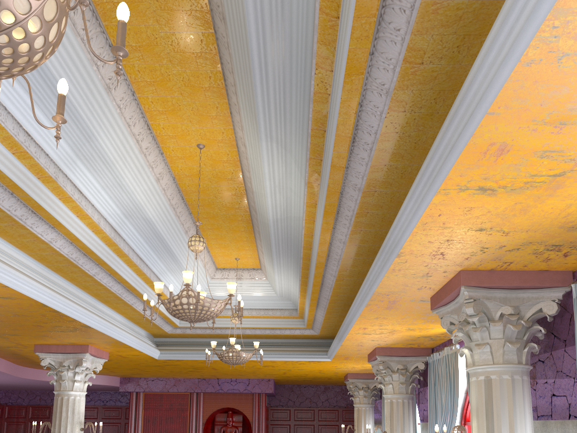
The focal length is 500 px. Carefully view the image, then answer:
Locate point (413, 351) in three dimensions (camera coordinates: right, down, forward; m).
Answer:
(2.35, 2.47, 9.09)

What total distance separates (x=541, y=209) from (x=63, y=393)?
29.0ft

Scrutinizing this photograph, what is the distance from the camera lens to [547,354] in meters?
5.05

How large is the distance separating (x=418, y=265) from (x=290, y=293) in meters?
5.62

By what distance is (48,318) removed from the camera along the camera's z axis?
6947 mm

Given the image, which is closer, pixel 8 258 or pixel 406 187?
pixel 406 187

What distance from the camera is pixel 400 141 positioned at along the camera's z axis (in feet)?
12.7

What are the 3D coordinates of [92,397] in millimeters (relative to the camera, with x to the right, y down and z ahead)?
(-7228, 6488, 17304)

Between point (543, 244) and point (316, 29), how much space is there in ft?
7.92

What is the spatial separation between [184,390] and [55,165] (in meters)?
11.7

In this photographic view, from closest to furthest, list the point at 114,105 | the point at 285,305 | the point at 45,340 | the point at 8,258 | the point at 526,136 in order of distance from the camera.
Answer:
the point at 526,136, the point at 114,105, the point at 8,258, the point at 45,340, the point at 285,305

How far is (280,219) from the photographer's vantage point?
677 centimetres

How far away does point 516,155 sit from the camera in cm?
292

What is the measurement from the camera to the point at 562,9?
203 centimetres

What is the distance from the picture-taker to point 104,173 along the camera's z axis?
5.69 metres

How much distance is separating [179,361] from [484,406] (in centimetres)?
824

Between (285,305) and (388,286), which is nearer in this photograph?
(388,286)

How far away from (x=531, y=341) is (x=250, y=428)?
12107 millimetres

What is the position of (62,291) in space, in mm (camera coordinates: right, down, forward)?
(-3133, 1017, 6881)

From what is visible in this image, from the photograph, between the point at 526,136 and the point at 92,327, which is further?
the point at 92,327

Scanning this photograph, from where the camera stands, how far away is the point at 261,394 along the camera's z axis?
15447mm

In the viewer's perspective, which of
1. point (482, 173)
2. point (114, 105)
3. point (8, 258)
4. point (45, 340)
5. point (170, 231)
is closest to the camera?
point (482, 173)

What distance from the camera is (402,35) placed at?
2.98 m
